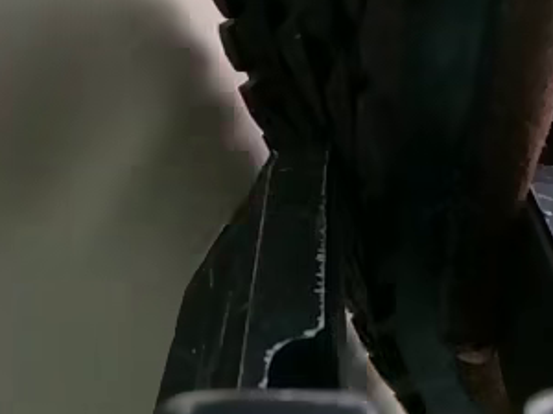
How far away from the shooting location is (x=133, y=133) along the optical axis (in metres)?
0.122

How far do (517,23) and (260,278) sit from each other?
3.4 cm

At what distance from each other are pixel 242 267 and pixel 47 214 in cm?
4.6

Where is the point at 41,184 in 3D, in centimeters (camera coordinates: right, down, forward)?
(-3.3, -0.3, 10.8)

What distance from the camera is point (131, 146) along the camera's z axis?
0.121 m

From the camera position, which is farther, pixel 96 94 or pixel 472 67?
pixel 96 94

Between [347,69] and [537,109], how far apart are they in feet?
0.070

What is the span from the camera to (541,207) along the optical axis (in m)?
0.076

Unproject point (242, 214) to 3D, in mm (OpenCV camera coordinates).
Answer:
(-4, 1, 81)

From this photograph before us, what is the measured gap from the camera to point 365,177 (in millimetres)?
82

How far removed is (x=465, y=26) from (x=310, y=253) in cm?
2.6

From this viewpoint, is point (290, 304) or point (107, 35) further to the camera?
point (107, 35)

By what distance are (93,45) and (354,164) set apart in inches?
2.17

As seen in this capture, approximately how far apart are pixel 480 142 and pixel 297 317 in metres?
0.024

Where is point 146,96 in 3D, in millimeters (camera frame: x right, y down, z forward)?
(-22, -19, 125)

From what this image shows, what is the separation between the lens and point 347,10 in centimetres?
7.4

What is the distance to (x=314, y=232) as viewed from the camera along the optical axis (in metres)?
0.074

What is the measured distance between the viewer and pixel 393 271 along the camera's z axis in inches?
3.45

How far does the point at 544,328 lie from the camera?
0.072 metres

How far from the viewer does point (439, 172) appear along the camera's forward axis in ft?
0.238
